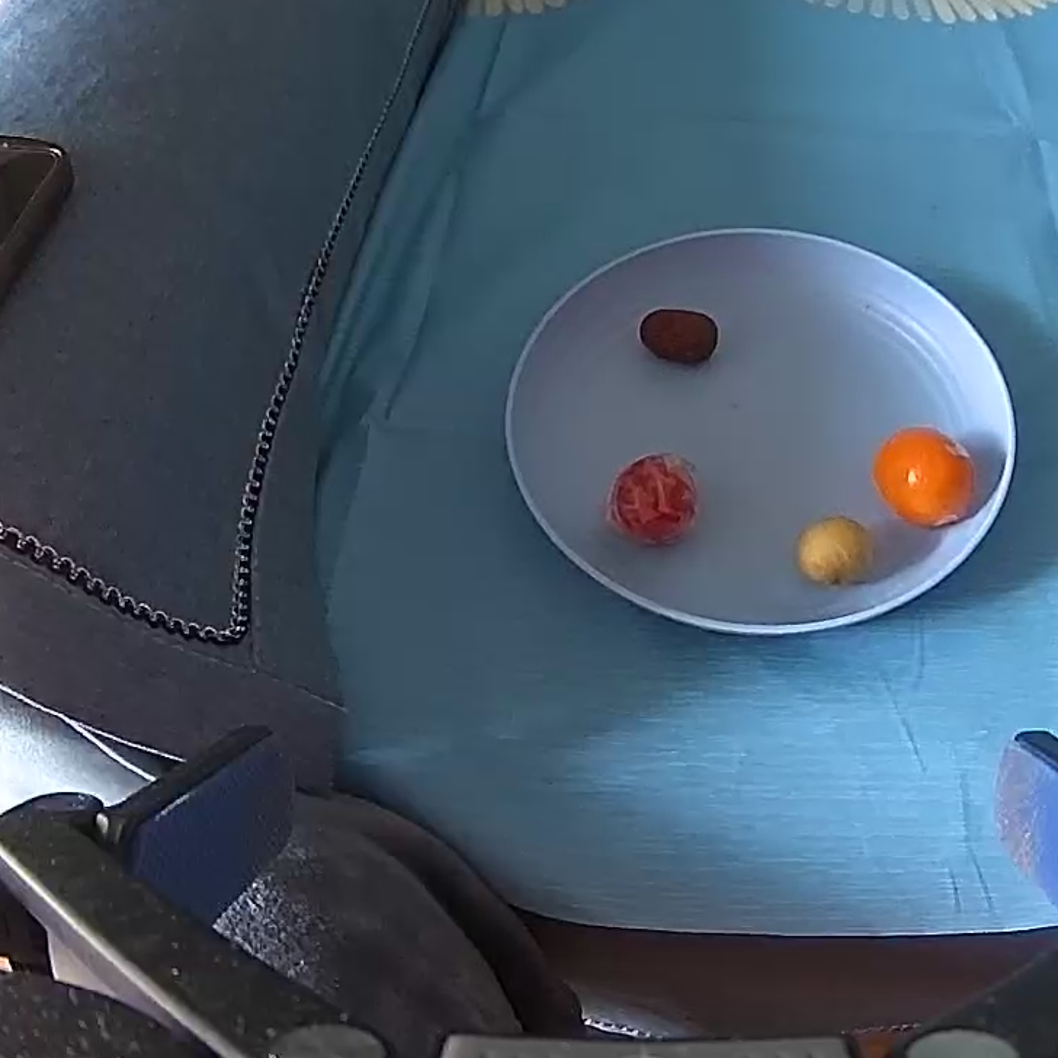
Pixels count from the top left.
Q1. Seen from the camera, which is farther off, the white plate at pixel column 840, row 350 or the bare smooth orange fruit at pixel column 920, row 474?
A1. white plate

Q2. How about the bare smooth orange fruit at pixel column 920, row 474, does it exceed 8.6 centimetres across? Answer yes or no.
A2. No.

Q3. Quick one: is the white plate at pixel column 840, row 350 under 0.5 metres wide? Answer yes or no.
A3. Yes.

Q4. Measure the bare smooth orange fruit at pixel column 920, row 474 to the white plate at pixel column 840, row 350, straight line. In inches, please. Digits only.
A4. 3

